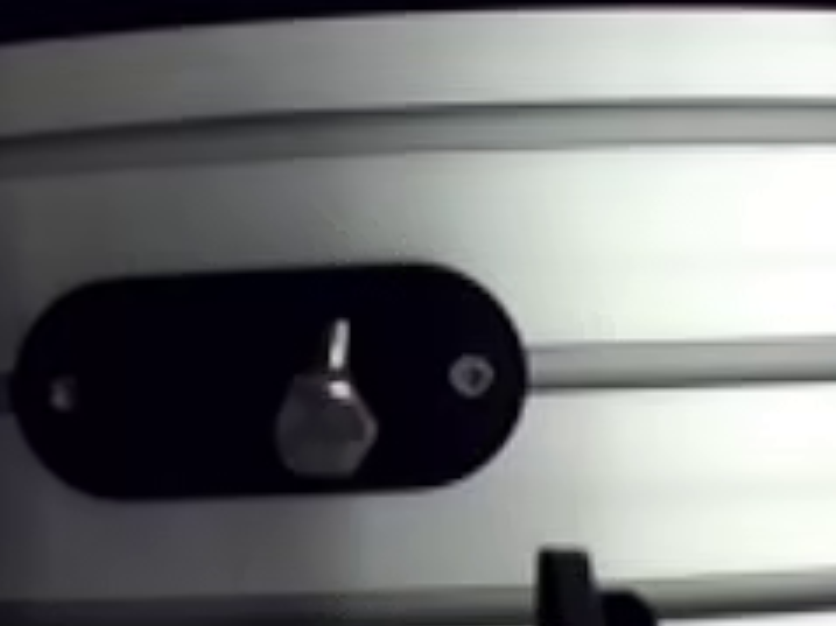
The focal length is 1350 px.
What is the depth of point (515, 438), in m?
0.277
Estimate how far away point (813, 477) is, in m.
0.279
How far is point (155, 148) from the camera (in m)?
0.273
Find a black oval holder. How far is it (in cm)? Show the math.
Location: (162, 354)
Edges: (11, 393), (525, 373)
Apparent size = sqrt((525 - 11)^2 + (393 - 373)^2) = 514 px
Real size: about 10.5 cm
Distance from the camera = focal length * real size / apparent size = 1350 * 10.5 / 514 = 27.6 cm
